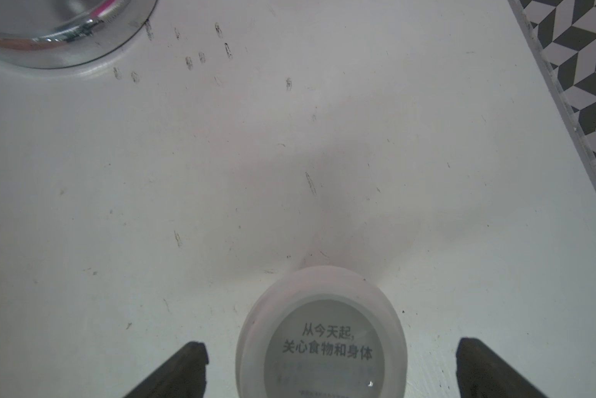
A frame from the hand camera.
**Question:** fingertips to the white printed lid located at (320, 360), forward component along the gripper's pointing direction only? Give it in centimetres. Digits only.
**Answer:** 0.8

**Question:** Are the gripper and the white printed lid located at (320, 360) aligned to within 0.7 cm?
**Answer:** no

